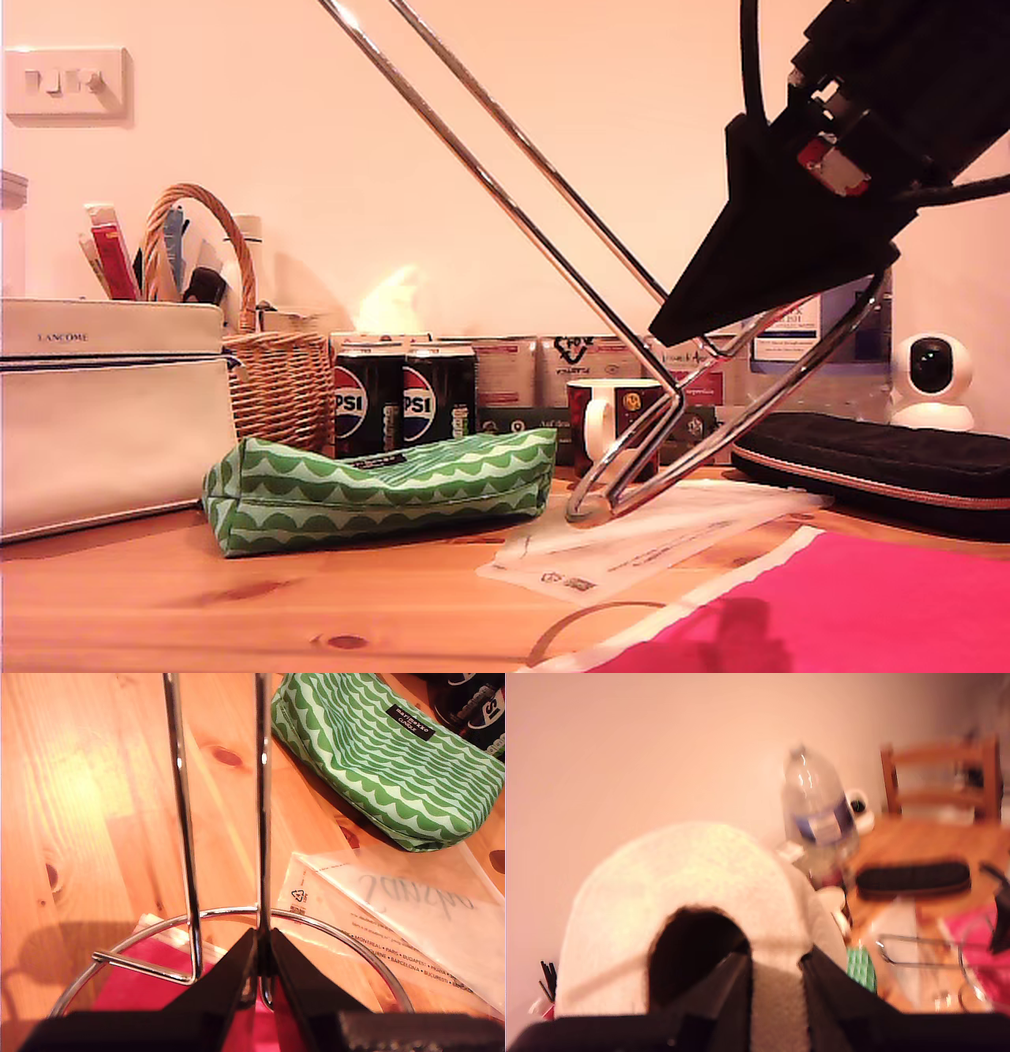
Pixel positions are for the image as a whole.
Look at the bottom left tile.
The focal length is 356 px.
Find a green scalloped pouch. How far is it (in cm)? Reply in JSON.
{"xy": [379, 761], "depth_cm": 32.5}
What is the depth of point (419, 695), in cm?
43.9
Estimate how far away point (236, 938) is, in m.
0.250
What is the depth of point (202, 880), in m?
0.264
